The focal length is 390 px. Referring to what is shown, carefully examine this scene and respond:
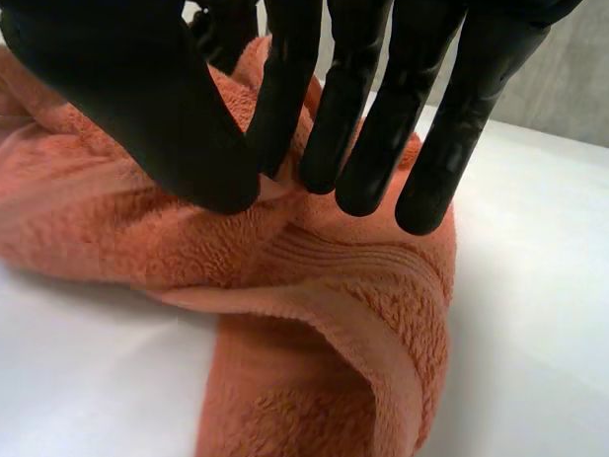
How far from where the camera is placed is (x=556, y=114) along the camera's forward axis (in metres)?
0.565

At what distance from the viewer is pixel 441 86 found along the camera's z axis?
0.653 meters

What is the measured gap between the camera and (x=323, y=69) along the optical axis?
79.6 centimetres

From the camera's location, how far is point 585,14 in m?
0.512

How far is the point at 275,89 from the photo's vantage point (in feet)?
0.437

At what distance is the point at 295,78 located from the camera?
0.442 ft

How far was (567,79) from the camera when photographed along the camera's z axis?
0.544m

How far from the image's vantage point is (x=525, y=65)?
57.1 centimetres
